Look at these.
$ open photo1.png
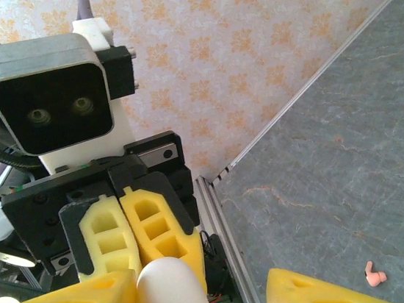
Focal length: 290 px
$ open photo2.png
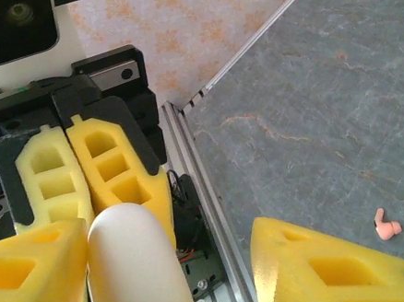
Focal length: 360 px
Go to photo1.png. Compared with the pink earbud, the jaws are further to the left in the image.
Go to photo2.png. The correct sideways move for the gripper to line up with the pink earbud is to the right.
